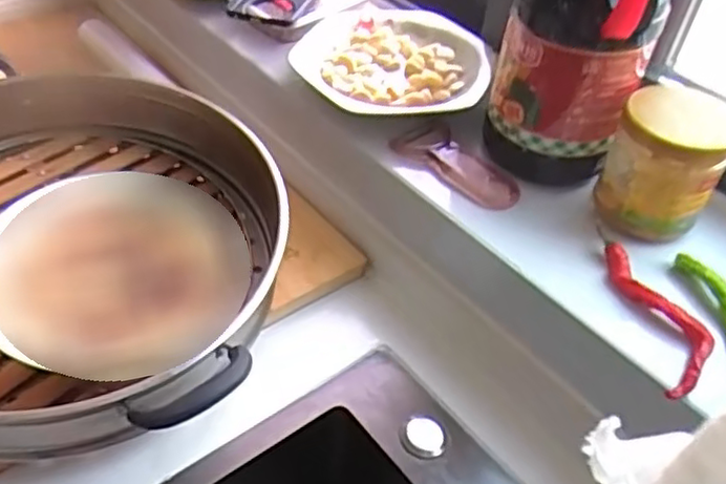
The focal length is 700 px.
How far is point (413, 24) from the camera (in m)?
0.68
